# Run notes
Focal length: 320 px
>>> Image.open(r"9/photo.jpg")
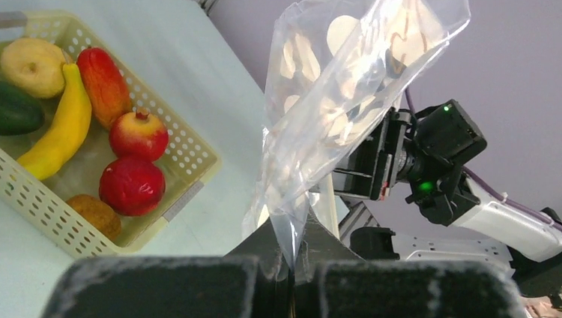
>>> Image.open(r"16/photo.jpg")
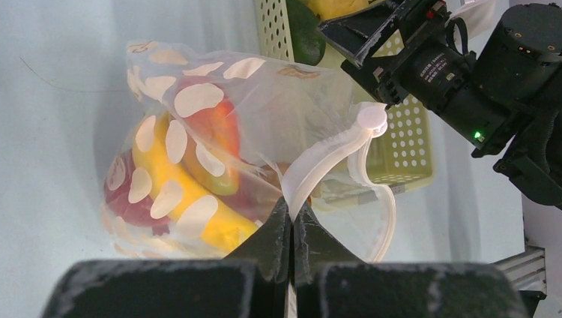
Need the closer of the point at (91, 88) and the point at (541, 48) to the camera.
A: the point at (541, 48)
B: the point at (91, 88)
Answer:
A
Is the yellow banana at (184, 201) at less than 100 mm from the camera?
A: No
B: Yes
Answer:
A
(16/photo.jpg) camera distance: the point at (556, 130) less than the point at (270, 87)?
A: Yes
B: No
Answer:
B
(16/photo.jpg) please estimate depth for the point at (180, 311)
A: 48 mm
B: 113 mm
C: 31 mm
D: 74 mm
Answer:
C
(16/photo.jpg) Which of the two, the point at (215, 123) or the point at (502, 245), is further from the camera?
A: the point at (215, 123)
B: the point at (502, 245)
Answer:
B
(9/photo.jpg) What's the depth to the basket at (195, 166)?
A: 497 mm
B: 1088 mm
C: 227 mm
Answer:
A
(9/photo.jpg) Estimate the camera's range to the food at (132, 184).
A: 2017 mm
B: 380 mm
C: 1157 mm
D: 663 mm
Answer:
B
